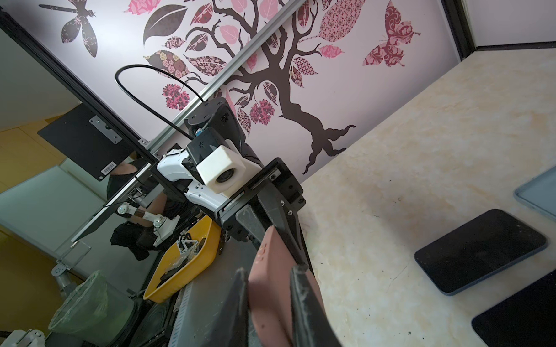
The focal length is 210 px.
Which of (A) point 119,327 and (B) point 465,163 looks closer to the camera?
(B) point 465,163

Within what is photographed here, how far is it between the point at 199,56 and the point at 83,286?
1299mm

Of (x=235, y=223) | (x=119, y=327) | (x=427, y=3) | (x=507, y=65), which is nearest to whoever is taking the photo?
(x=235, y=223)

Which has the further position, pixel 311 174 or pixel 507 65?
pixel 311 174

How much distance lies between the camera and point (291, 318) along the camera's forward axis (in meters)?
0.095

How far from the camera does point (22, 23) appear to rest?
540 mm

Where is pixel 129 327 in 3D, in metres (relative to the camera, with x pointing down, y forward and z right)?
(0.745, 1.119, -0.772)

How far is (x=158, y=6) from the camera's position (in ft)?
1.834

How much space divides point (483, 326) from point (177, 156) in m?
0.552

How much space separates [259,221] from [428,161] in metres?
0.463

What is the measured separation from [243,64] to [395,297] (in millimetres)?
660

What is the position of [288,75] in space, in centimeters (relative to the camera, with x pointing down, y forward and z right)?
(-30.5, 67.8, 3.4)

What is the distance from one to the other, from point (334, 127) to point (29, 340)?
48.52 inches

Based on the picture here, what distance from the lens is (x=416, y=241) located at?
1.321 ft

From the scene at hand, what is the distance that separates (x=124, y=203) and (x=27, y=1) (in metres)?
0.659

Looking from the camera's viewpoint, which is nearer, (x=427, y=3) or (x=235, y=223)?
(x=235, y=223)

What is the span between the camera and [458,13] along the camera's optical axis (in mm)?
628

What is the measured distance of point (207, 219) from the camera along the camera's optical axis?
3.100 feet

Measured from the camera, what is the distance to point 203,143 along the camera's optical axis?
18.6cm

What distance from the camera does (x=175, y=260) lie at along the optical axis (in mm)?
957

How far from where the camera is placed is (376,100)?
0.744 metres

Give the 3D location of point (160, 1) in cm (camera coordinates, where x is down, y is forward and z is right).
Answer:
(-45.8, 55.5, -33.5)

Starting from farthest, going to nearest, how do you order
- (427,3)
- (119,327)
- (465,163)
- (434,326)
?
(119,327)
(427,3)
(465,163)
(434,326)
